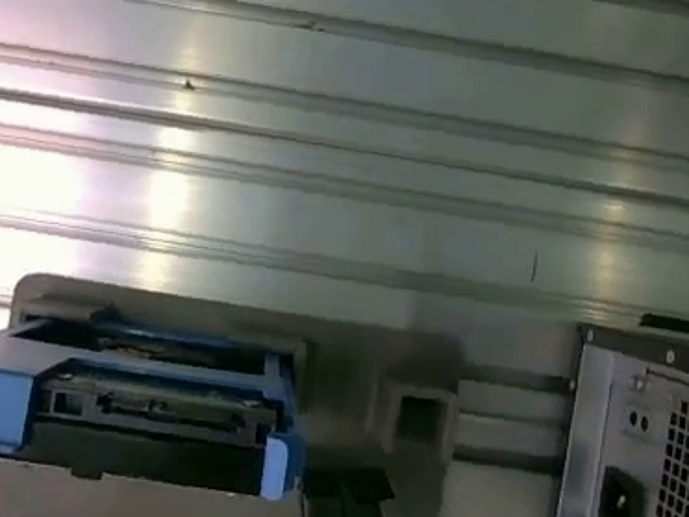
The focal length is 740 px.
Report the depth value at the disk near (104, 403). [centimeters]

20.3

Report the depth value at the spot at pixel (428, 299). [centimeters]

37.0

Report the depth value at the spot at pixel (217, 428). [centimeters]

20.6

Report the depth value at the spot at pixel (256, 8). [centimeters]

36.2

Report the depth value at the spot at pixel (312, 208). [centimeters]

36.4

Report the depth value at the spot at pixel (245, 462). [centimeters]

20.6

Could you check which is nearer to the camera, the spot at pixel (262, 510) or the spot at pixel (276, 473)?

spot at pixel (276, 473)

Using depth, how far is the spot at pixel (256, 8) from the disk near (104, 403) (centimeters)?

23.1

